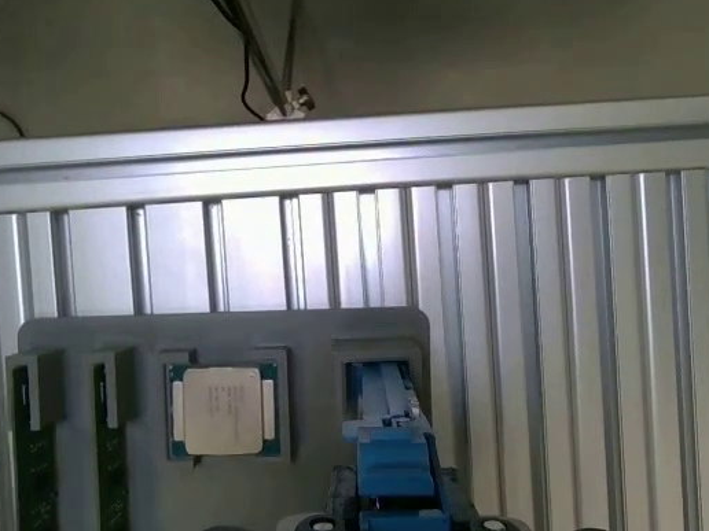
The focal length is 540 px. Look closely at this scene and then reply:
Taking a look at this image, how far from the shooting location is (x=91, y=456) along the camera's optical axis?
0.794 ft

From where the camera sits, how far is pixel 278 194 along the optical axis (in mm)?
277

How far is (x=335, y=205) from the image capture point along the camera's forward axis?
27.8 cm

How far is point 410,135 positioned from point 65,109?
111.3cm

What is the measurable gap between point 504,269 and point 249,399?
0.469 feet

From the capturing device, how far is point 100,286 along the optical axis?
0.903 feet

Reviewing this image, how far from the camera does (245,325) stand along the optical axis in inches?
10.53

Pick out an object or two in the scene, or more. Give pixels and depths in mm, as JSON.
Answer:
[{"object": "small square silver chip", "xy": [223, 409], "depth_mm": 253}, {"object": "grey plastic holder tray", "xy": [121, 336], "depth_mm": 266}]

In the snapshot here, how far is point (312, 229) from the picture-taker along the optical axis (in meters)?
0.28

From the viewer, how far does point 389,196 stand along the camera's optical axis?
0.28 meters

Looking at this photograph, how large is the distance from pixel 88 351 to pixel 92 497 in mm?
68

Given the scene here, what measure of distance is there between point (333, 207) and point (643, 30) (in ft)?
3.84

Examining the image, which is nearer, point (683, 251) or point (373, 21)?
point (683, 251)

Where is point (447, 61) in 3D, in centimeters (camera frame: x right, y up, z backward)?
(19.6, 43.2, -114.4)

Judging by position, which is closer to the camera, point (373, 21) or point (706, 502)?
point (706, 502)

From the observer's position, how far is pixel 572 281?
27.9 cm

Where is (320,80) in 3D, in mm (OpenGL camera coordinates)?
(-70, 390, -1142)

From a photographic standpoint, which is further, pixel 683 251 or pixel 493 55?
pixel 493 55
